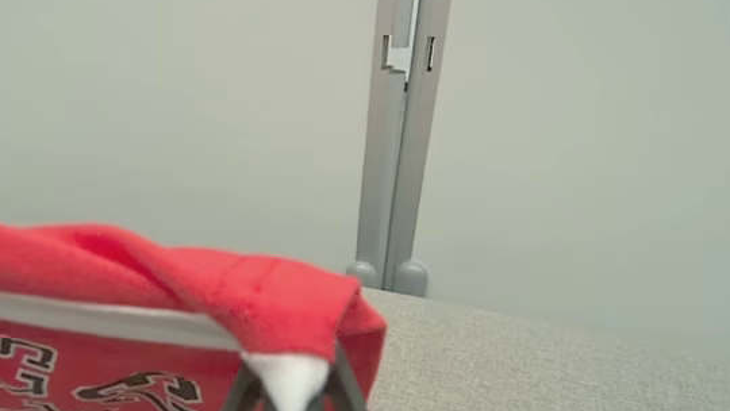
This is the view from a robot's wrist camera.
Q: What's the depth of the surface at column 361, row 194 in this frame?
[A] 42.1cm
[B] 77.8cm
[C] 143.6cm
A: [B] 77.8cm
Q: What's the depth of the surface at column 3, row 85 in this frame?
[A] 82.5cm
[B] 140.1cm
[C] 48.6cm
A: [A] 82.5cm
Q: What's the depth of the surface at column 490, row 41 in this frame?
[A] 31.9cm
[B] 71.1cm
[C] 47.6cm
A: [B] 71.1cm
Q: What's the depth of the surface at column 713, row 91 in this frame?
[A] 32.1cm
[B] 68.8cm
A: [B] 68.8cm
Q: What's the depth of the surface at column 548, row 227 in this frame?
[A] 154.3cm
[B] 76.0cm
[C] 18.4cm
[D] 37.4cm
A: [B] 76.0cm
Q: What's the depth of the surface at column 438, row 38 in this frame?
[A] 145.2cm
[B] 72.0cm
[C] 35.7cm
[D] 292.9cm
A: [B] 72.0cm
